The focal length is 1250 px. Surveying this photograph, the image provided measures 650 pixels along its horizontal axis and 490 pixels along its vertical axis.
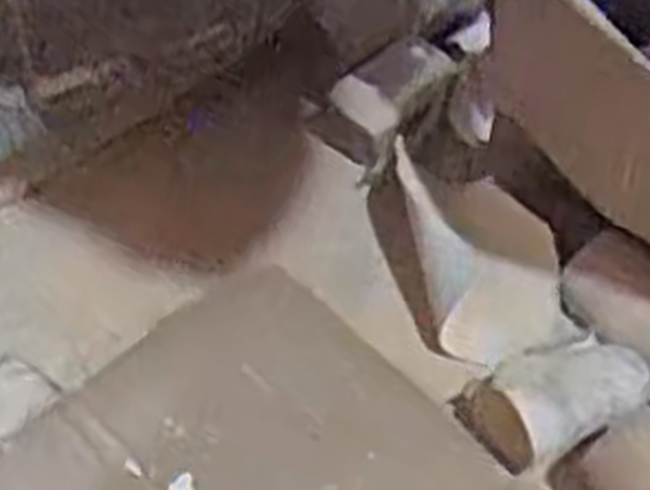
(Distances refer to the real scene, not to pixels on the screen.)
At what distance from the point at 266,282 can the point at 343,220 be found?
0.056m

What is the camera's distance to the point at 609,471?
22.79 inches

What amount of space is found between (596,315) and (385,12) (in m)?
0.218

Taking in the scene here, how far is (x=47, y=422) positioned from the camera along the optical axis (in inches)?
23.93

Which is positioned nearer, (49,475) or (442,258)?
(49,475)

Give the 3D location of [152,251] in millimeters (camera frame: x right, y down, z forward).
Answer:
(-93, 4, 673)

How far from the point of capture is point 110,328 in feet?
2.135

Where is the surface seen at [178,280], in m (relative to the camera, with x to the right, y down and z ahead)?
(-0.078, 0.019, 0.667)

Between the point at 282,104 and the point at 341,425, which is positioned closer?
the point at 341,425

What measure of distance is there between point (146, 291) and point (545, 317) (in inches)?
8.25

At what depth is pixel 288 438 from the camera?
604mm

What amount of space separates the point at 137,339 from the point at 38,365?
52 mm

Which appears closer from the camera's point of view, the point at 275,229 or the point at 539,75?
the point at 539,75

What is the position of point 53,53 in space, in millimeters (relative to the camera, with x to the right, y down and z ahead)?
(-130, -92, 608)

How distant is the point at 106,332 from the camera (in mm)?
649

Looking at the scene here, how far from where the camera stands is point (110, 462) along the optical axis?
1.956 feet

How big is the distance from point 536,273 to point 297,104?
0.531 ft

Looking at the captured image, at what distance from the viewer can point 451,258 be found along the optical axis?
2.149 ft

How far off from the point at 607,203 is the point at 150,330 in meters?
0.241

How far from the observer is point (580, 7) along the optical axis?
552mm

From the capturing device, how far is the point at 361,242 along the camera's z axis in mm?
678
